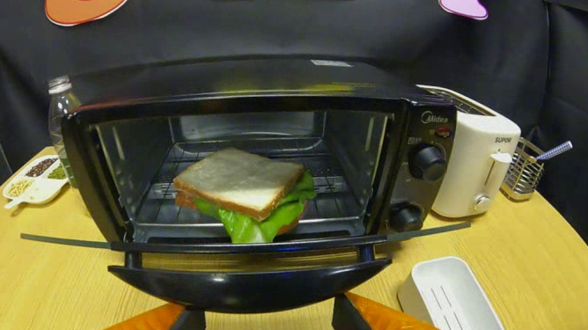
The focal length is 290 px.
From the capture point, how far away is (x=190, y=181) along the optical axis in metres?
0.262

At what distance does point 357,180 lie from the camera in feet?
0.927

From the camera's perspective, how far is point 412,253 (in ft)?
0.956

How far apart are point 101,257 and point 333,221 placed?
0.897 ft

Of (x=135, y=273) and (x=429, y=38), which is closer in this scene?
(x=135, y=273)

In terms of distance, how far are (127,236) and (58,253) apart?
0.132 meters

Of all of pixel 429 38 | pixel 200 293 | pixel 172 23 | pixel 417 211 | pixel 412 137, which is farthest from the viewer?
pixel 429 38

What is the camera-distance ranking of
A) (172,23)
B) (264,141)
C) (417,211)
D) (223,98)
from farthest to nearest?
(172,23), (264,141), (417,211), (223,98)

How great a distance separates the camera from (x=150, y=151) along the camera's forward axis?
31.5cm

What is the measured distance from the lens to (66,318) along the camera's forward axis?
172 mm

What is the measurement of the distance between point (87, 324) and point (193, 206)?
187 millimetres

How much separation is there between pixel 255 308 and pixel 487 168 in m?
0.324

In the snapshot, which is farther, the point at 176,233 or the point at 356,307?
the point at 176,233

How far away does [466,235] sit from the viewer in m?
0.314

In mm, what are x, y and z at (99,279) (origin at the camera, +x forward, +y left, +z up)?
(229, 212, -140)

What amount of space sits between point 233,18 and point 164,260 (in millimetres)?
551

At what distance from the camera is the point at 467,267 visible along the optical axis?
21.2 cm

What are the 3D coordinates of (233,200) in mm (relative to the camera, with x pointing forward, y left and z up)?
(245, 54, -35)

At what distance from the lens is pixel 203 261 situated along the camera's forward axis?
0.858ft

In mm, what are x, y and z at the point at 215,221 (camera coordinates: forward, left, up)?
(275, 81, -65)

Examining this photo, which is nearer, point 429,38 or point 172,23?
point 172,23

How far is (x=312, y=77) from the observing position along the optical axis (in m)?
0.244

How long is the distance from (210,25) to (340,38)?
0.943ft
